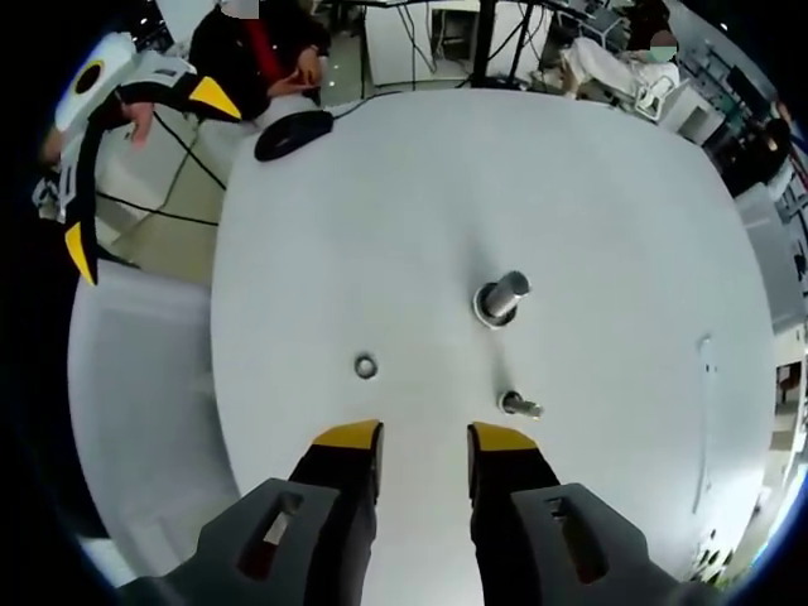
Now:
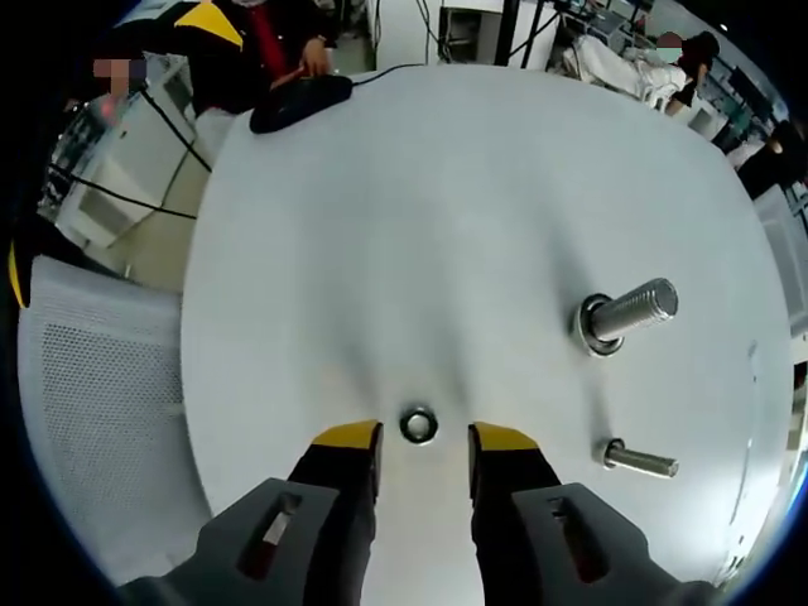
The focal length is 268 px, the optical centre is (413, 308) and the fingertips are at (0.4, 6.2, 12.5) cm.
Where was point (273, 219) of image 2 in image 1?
[276, 235]
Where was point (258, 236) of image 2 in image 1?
[266, 248]
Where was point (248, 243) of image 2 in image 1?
[258, 253]
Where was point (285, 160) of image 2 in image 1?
[284, 187]
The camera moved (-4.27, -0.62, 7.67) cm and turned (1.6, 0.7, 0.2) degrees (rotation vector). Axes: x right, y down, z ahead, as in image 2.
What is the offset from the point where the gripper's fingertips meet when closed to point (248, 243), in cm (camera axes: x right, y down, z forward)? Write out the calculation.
Same point in image 1: (258, 253)
Lens distortion: too large to triangulate
Depth ~ 15.9 cm
Right of the camera ~ -11.7 cm
Down from the camera ~ -4.6 cm
Offset = (right, down, depth) - fingertips = (-11.7, -4.6, 15.9) - (0.4, 6.2, 12.5) = (-12.1, -10.8, 3.4) cm
Between the fingers? no
